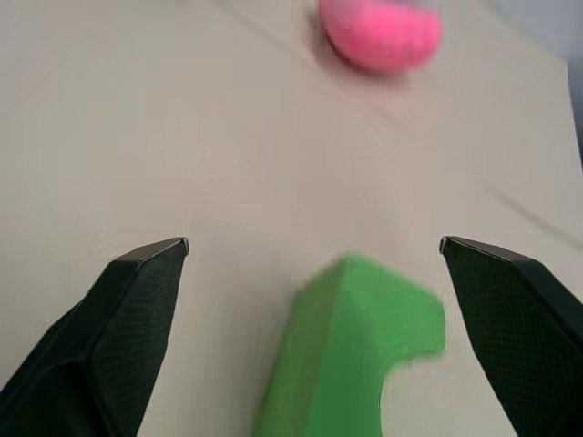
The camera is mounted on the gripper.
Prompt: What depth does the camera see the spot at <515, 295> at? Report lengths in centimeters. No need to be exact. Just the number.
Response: 7

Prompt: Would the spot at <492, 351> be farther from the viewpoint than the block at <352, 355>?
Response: no

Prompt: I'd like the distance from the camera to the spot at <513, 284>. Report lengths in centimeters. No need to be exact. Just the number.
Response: 7

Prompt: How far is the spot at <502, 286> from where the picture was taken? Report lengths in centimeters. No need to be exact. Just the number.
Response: 7

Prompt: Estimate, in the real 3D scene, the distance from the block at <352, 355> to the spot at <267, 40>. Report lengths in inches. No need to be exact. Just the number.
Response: 10

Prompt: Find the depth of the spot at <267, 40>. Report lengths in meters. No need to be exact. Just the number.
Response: 0.28

